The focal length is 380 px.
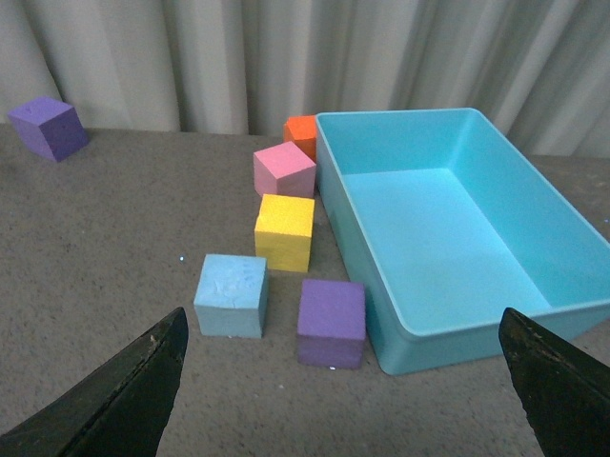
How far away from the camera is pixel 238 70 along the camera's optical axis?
0.558 meters

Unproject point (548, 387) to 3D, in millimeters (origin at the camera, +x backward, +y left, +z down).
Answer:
(-82, -53, 34)

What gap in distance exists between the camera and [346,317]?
0.328 metres

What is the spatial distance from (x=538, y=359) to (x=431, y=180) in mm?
515

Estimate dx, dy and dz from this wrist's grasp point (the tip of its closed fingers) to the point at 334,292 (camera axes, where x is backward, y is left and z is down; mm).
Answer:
(-244, -18, 32)

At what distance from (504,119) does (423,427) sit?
20.87 inches

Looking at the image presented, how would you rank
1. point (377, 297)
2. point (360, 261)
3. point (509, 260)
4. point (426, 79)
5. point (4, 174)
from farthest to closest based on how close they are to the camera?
point (426, 79) > point (4, 174) > point (509, 260) > point (360, 261) > point (377, 297)

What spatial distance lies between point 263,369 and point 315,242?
17.1 cm

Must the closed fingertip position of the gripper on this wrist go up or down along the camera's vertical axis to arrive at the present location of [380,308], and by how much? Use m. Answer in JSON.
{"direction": "down", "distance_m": 0.043}

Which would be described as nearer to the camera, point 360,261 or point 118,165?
point 360,261

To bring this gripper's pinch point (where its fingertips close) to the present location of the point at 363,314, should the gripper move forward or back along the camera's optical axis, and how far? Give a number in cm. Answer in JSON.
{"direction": "forward", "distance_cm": 22.9}

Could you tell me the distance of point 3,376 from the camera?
33.2cm

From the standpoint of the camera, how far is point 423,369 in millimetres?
360

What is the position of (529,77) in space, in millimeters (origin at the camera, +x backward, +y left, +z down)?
(-582, -347, -241)

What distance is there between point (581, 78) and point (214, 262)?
0.616 meters

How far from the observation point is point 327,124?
0.497 m

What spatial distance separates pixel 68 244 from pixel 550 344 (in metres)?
0.483

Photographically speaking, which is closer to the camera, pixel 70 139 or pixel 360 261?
pixel 360 261

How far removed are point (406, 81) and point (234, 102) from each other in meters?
0.281

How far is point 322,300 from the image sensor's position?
339mm

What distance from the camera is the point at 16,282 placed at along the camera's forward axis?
0.397 m

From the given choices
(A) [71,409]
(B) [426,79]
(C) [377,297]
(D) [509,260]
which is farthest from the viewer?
(B) [426,79]

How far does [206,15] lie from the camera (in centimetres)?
49.7

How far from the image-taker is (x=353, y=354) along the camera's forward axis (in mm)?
333

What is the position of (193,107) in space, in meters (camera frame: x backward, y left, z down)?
(-0.619, 0.184, -0.207)

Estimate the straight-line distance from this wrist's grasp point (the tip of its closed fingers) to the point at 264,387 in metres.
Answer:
0.271

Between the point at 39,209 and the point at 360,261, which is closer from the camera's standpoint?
the point at 360,261
